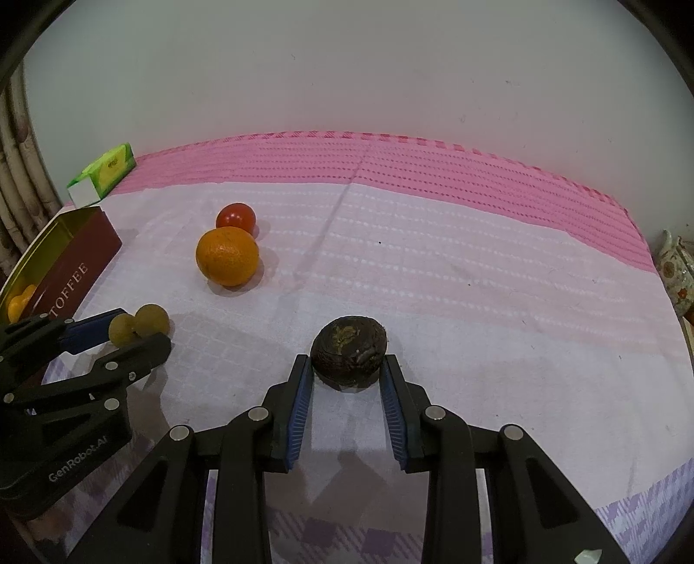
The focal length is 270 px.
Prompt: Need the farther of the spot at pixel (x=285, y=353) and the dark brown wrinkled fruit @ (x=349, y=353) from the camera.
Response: Farther: the spot at pixel (x=285, y=353)

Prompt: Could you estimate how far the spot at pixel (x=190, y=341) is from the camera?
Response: About 13.9 cm from the camera.

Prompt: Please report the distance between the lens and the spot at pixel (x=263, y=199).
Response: 23.0 cm, roughly.

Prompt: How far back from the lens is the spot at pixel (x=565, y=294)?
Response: 15.4 cm from the camera.

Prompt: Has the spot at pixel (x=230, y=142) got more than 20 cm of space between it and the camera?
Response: Yes.

